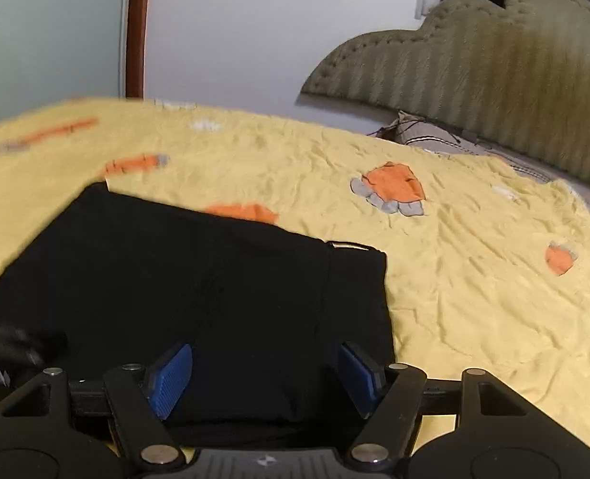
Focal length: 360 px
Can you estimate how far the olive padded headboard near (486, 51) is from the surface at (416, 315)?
Approximately 1241 millimetres
